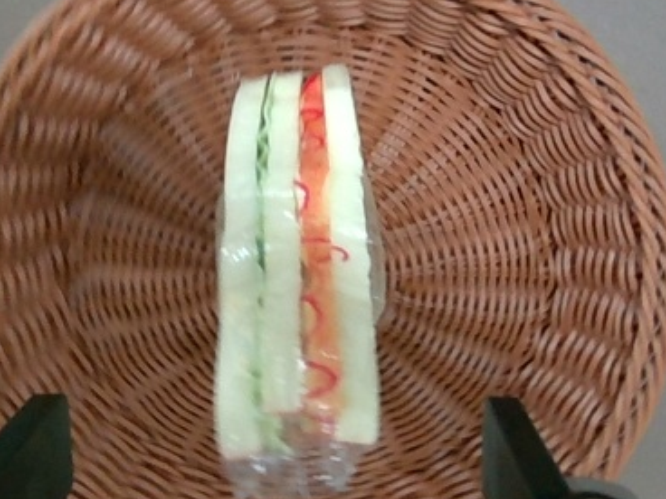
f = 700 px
Input: In the image from the wrist camera, what shift lines the gripper up on the sandwich @ (x=299, y=282)?
Output: right: 1 millimeter; up: 10 millimeters
Input: In the image from the wrist camera, what shift lines the gripper up on the basket @ (x=93, y=120)?
Output: left: 91 millimeters; up: 55 millimeters
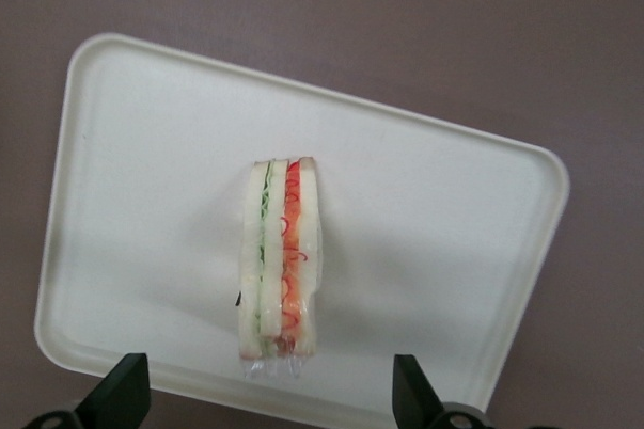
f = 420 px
Input: In the image from the wrist camera, what shift lines the gripper up on the tray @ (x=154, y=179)?
Output: left: 103 millimeters; up: 62 millimeters
